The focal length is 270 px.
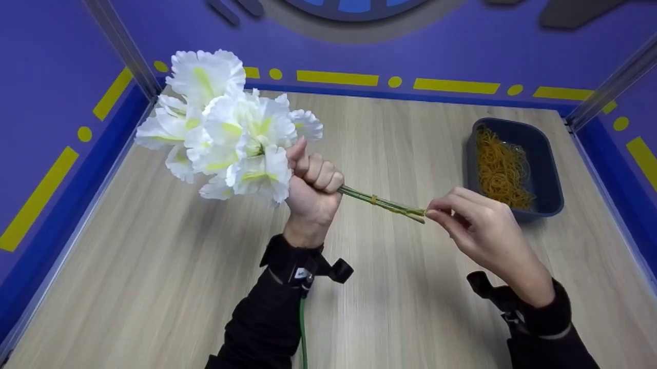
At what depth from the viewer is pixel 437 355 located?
445 millimetres

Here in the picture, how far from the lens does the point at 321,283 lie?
19.86 inches

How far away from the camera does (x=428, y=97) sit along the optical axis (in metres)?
0.75

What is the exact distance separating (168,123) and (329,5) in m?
0.44

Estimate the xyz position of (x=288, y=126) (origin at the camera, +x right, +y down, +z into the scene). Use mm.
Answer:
(-44, -65, 332)

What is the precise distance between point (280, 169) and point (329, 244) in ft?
0.92

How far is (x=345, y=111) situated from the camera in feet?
2.43

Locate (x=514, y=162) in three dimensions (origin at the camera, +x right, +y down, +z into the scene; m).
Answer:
(0.448, -0.041, 0.641)

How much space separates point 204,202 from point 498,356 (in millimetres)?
614

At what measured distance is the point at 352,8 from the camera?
57.8 cm

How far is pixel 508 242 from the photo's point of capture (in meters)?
0.31

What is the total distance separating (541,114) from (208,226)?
0.89 meters

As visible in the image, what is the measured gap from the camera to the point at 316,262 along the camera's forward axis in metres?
0.36

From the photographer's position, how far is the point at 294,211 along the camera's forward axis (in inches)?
13.73

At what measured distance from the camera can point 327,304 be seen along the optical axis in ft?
1.60

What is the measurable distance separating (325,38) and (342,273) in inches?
21.15

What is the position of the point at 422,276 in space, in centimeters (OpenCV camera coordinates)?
(18.6, 18.5, 51.4)

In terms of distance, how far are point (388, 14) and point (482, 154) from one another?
382mm
